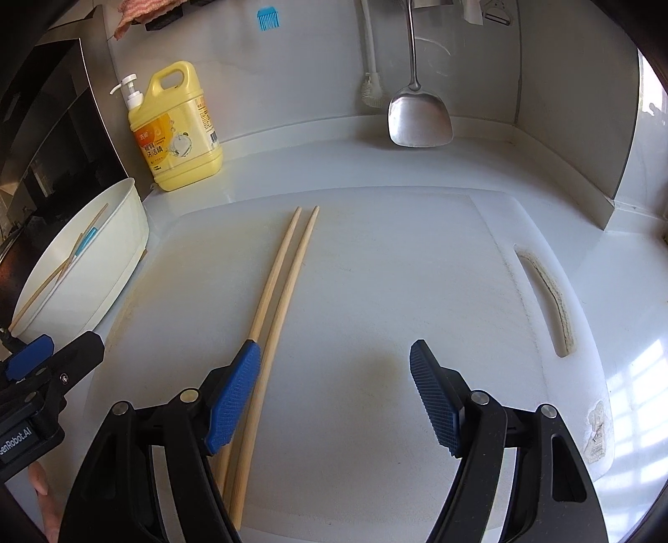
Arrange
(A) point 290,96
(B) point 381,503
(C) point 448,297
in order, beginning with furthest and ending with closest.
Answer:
(A) point 290,96 → (C) point 448,297 → (B) point 381,503

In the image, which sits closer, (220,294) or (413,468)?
(413,468)

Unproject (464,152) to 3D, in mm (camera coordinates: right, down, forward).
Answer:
(193, -199, 313)

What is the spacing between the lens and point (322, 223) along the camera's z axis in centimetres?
21.0

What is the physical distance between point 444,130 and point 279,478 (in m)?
0.411

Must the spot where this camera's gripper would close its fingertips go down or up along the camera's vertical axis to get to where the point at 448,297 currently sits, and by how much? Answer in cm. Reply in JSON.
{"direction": "up", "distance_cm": 2.9}

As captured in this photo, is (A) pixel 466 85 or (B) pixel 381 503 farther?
(A) pixel 466 85

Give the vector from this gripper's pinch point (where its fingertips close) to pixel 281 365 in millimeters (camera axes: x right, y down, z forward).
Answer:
(-31, 7, 4)

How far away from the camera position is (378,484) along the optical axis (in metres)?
0.089

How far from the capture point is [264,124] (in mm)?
373

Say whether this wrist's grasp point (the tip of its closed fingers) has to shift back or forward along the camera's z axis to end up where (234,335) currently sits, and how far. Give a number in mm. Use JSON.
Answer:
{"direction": "forward", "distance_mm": 20}

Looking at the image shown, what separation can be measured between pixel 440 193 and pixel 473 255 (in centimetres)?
8.6

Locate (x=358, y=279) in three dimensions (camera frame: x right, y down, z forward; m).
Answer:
(0.015, -0.004, 0.166)

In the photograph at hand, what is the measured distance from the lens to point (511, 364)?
113 millimetres

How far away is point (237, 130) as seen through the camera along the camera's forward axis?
1.231 ft

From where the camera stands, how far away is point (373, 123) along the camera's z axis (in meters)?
0.362

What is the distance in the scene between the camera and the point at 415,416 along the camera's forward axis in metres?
0.107

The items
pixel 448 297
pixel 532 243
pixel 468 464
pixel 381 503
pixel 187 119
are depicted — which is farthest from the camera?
pixel 187 119

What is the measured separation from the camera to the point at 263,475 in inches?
3.73

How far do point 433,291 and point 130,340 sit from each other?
23.5 centimetres

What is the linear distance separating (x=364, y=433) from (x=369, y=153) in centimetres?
33.5

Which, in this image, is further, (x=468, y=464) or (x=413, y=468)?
(x=413, y=468)

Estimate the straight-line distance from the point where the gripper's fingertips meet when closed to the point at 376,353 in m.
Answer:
0.020

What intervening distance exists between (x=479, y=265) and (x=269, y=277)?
0.486 feet

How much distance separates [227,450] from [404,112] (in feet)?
1.309

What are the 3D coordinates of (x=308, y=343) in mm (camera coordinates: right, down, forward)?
(-15, 33, 140)

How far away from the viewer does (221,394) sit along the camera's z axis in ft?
0.242
